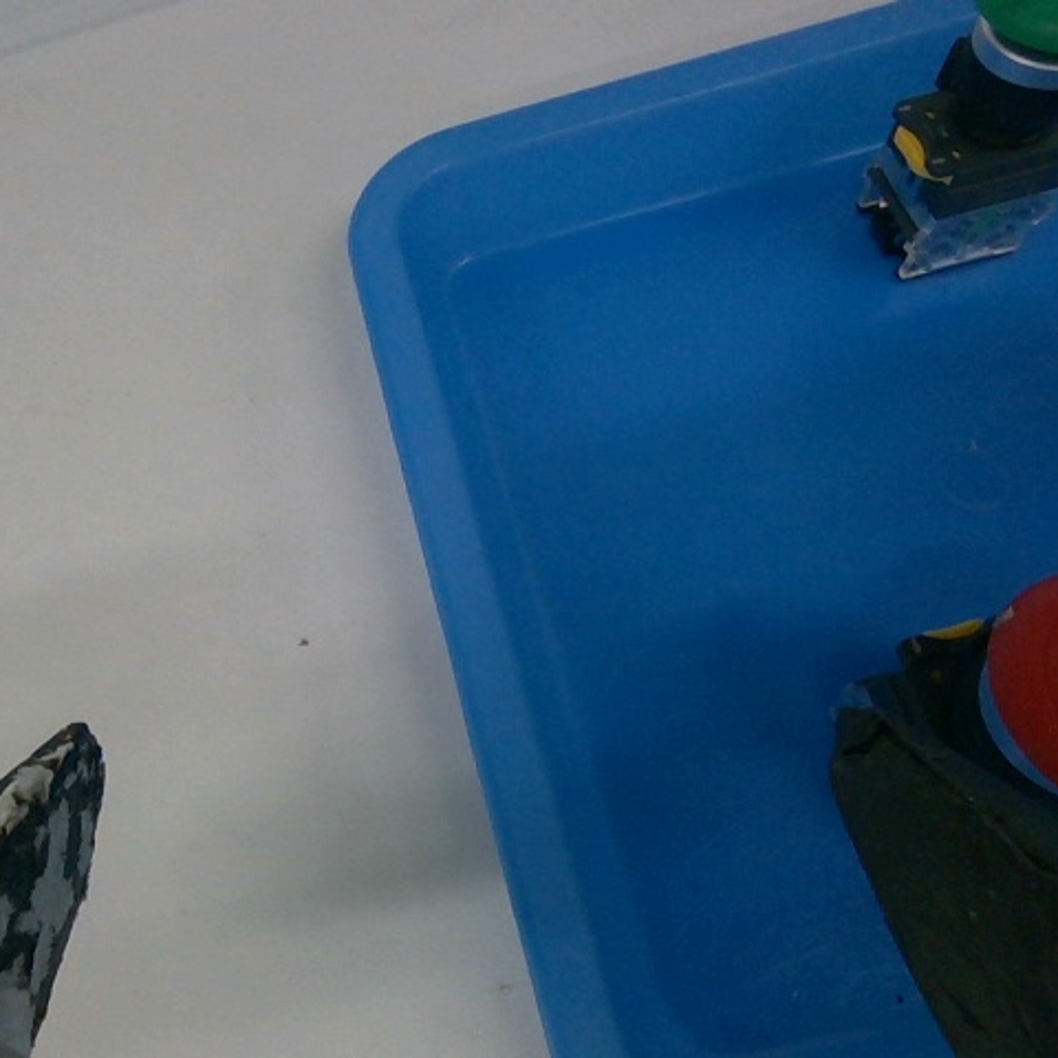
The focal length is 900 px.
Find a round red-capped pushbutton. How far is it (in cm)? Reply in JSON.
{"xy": [1034, 640], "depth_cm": 13.2}
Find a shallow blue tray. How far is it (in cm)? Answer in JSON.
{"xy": [717, 457], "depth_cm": 22.9}
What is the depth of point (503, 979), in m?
0.19
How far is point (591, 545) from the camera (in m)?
0.23
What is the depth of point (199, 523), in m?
0.25
